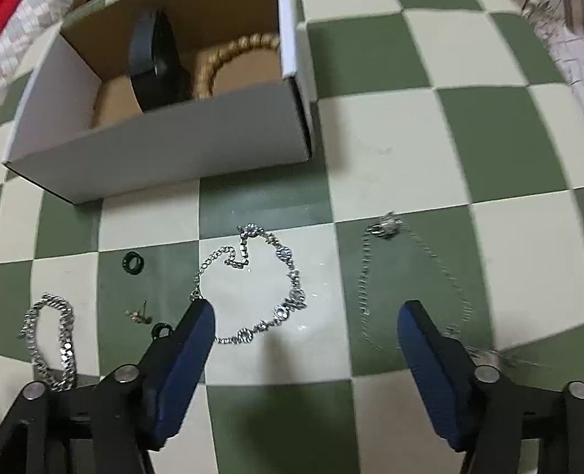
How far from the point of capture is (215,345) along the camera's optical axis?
0.559ft

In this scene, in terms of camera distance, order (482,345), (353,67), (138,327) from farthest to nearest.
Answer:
(353,67), (138,327), (482,345)

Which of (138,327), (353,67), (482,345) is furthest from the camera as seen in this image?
(353,67)

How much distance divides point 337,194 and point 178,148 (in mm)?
87

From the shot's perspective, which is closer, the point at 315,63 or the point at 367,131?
the point at 367,131

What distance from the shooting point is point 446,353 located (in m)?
0.083

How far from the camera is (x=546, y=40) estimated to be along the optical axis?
0.434 m

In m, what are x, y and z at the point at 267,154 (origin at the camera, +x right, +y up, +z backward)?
(-0.013, 0.043, -0.177)

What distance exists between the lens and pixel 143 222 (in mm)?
197

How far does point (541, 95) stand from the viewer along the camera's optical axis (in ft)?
0.569

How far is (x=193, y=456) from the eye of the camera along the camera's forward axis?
0.155 meters

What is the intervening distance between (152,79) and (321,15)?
13.6cm

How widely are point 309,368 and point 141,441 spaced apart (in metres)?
0.107

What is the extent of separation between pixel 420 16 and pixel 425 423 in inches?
10.57

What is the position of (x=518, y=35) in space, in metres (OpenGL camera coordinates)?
(0.177, 0.155, -0.188)

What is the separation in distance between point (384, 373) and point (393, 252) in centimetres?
6.1

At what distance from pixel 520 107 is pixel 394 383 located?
186mm

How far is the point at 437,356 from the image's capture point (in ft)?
0.273

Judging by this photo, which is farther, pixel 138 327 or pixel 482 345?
pixel 138 327

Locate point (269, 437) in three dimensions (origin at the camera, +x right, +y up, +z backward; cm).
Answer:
(-1.2, -10.3, -15.3)

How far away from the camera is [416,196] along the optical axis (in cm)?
17.3

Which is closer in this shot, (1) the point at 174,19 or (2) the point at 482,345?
(2) the point at 482,345

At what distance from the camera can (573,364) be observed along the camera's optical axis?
132mm
